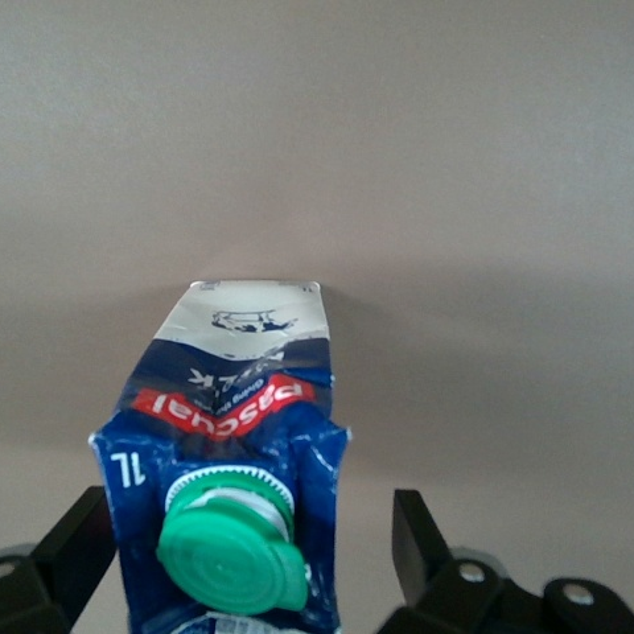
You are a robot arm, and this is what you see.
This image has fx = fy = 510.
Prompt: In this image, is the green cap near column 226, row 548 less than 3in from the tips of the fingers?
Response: yep

